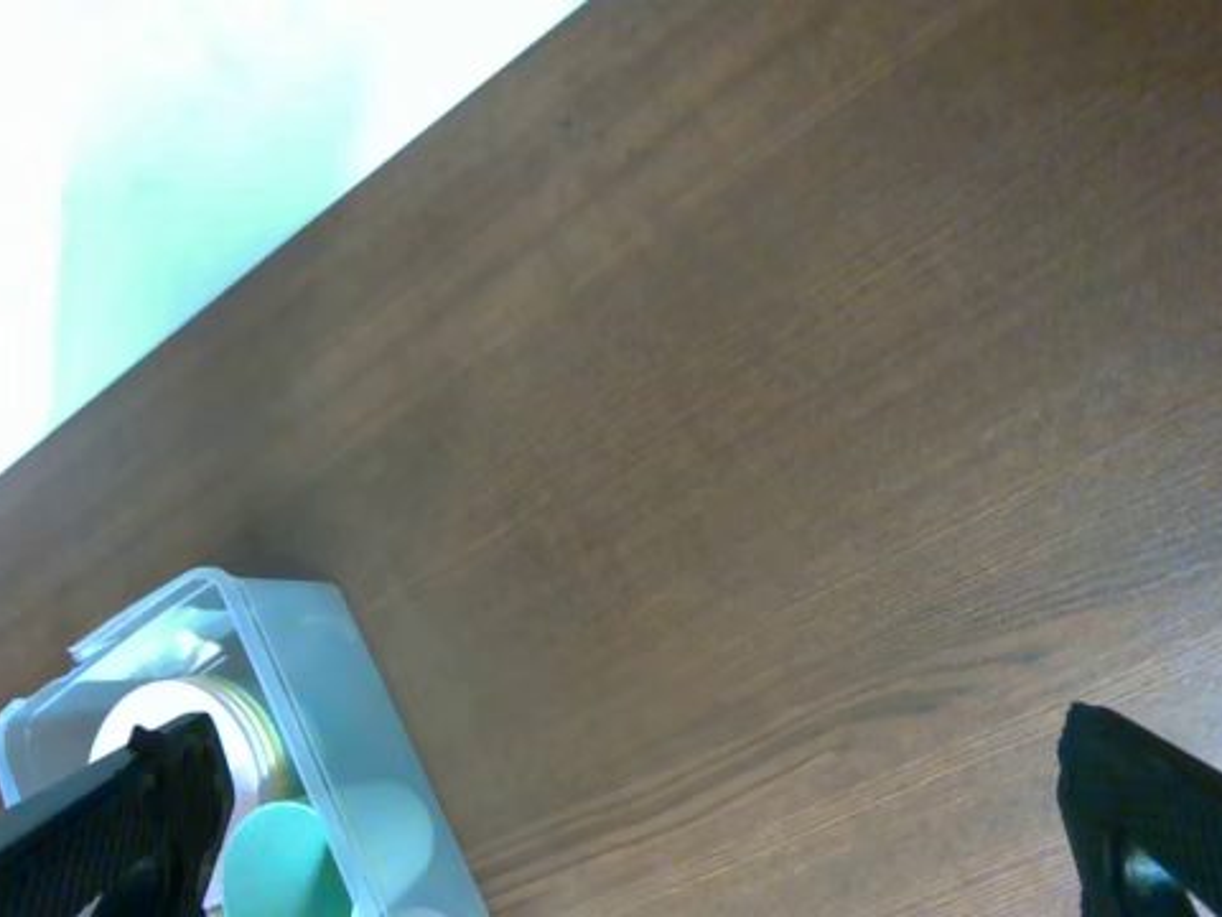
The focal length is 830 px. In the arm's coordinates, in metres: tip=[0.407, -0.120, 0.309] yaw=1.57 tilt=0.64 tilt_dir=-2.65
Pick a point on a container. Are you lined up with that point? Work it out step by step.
Container: pixel (250, 632)
Where the gripper would land if lowered vertically: (848, 610)
Gap right in the picture ≈ -0.272 m
Gap up in the picture ≈ -0.015 m
Picture right, in the arm's axes = (cos(yaw), sin(yaw)) = (cos(1.57), sin(1.57)) = (0.001, 1.000)
Picture up, in the arm's axes = (-sin(yaw), cos(yaw)) = (-1.000, 0.001)
Move = gap right × picture right + gap up × picture up = -0.272 × (0.001, 1.000) + (-0.015) × (-1.000, 0.001) = (0.015, -0.272) m
Goal = tip + move = (0.407, -0.120) + (0.015, -0.272) = (0.422, -0.392) m
Distance to move = √(0.015² + (-0.272)²) = 0.272 m
Lined up (within 0.02 m)? 0.272 ≥ 0.02, so no
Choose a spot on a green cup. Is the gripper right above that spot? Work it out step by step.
Green cup: pixel (278, 877)
Where the gripper would land if lowered vertically: (848, 610)
Gap right in the picture ≈ -0.267 m
Gap up in the picture ≈ -0.134 m
Picture right, in the arm's axes = (cos(yaw), sin(yaw)) = (cos(1.57), sin(1.57)) = (0.001, 1.000)
Picture up, in the arm's axes = (-sin(yaw), cos(yaw)) = (-1.000, 0.001)
Move = gap right × picture right + gap up × picture up = -0.267 × (0.001, 1.000) + (-0.134) × (-1.000, 0.001) = (0.134, -0.267) m
Goal = tip + move = (0.407, -0.120) + (0.134, -0.267) = (0.541, -0.387) m
Distance to move = √(0.134² + (-0.267)²) = 0.299 m
Lined up (within 0.02 m)? 0.299 ≥ 0.02, so no
